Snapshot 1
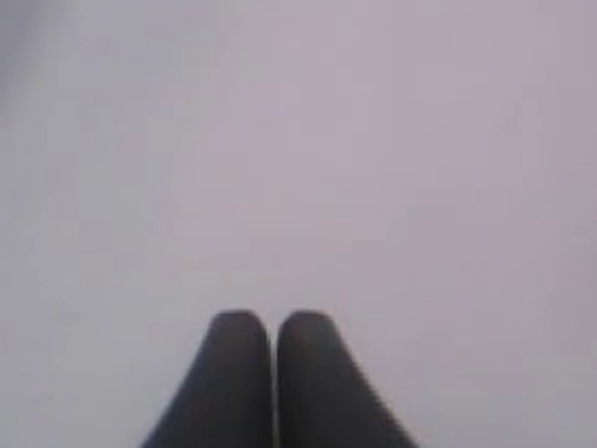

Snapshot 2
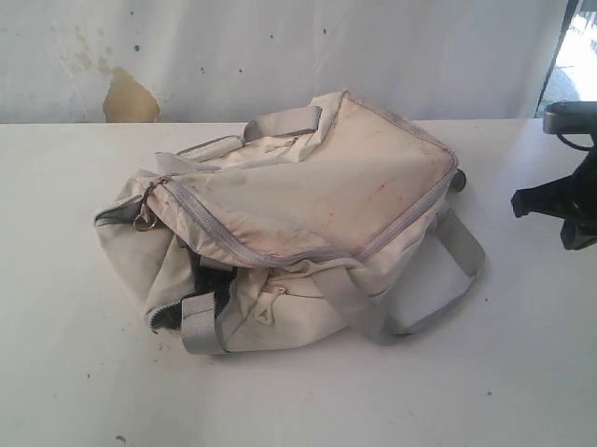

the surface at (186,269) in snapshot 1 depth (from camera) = 23.4 cm
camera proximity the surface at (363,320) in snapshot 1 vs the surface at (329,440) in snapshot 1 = the surface at (329,440) in snapshot 1
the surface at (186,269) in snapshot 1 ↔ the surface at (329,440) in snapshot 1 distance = 14.7 cm
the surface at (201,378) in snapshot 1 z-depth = 10.2 cm
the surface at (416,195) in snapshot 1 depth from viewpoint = 23.7 cm
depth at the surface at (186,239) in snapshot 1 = 23.3 cm
